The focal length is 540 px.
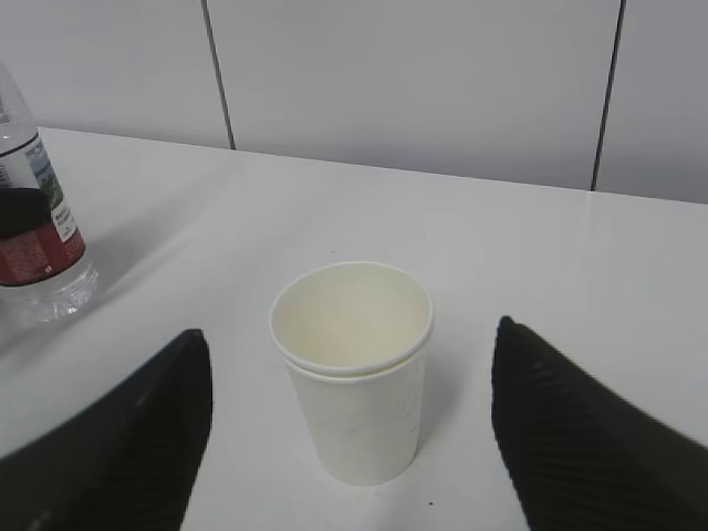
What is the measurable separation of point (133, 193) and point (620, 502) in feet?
1.91

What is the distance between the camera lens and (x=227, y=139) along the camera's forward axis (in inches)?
26.60

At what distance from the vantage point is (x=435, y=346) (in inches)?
13.55

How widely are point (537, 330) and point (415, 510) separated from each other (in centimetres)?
14.5

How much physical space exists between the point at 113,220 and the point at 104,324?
165 mm

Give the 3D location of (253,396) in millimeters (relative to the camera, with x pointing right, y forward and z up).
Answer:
(-61, 325, -90)

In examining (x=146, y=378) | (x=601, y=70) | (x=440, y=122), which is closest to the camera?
(x=146, y=378)

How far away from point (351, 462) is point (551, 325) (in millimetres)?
166

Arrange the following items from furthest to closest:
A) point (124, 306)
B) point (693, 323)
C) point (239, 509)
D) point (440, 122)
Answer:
1. point (440, 122)
2. point (124, 306)
3. point (693, 323)
4. point (239, 509)

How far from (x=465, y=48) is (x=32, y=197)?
14.96 inches

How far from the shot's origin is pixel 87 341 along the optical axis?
1.256ft

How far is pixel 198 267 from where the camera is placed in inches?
17.60

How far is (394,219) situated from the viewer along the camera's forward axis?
0.48 metres

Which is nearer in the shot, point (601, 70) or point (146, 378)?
point (146, 378)

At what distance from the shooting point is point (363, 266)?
27.2 cm

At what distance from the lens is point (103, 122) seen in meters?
0.75

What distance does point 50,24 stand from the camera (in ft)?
2.28

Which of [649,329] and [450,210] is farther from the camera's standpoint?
[450,210]

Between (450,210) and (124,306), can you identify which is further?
(450,210)

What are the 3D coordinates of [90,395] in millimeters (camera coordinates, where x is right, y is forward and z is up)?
(-165, 339, -93)

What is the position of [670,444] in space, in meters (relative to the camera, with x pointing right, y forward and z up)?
(0.042, 0.073, -0.027)

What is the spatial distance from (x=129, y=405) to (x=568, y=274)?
0.36 metres

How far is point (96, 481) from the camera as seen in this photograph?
0.07m
